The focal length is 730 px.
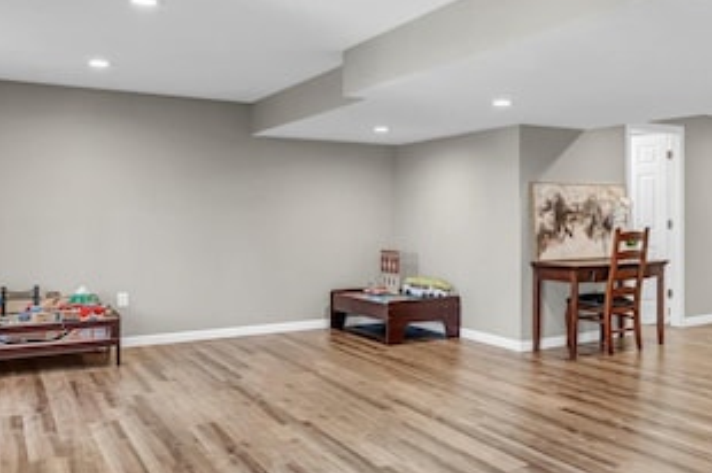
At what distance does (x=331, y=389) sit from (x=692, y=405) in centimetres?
238

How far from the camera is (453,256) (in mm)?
7208

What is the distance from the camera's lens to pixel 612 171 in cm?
692

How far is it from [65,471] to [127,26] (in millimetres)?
2501

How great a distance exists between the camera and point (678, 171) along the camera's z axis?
7085 mm

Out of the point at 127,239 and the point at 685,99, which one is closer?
the point at 685,99

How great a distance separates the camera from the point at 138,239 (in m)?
7.09

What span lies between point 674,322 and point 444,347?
258 centimetres

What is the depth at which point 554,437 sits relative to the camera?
3828 mm

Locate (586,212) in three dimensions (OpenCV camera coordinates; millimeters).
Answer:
(2209, -229, 6702)

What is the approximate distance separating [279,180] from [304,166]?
0.32m

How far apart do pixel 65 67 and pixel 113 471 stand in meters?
3.47

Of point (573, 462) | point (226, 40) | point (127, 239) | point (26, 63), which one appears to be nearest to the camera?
point (573, 462)

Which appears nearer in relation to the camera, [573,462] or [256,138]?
[573,462]

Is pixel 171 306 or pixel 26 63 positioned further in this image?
pixel 171 306

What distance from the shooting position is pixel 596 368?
5471 mm

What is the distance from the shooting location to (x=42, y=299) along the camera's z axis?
259 inches

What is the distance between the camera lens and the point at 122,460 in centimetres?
381

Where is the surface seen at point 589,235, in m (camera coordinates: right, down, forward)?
(2.24, -0.01, 6.73)

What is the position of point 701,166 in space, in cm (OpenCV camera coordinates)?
(364, -73, 720)

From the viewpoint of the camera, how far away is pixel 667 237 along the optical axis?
23.5 ft

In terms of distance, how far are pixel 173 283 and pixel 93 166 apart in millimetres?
1271

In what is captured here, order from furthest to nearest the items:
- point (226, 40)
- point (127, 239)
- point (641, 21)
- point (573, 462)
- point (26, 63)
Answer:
point (127, 239) → point (26, 63) → point (226, 40) → point (573, 462) → point (641, 21)
